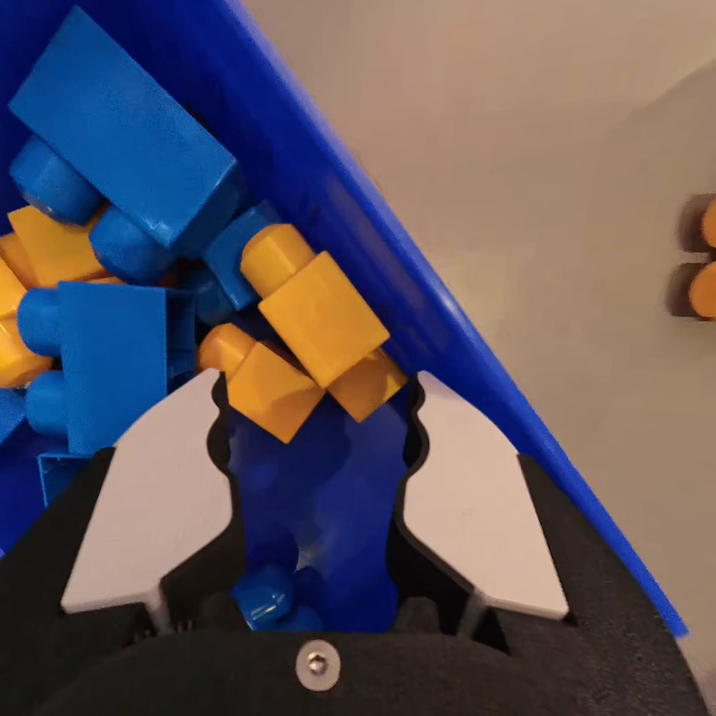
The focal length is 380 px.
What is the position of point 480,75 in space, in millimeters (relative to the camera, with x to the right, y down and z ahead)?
(54, -128, 198)

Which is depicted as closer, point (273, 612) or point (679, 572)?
point (273, 612)

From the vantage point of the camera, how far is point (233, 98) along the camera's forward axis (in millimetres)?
124

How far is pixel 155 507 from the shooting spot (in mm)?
69

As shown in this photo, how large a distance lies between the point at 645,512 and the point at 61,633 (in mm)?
286

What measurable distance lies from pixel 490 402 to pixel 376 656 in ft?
0.281

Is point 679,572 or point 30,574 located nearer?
point 30,574

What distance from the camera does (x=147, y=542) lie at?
0.203 ft

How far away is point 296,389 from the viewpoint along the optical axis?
0.552ft

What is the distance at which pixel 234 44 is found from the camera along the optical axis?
9.9 cm

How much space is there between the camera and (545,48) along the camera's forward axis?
20.0 cm

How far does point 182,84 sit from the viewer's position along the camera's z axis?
0.485 feet

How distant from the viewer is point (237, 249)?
0.527 feet

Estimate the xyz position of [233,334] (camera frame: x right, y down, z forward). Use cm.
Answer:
(-5.8, -1.0, 17.0)

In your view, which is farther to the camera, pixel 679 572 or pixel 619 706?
pixel 679 572

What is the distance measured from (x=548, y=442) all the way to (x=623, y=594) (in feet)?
0.169

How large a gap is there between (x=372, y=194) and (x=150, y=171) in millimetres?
79
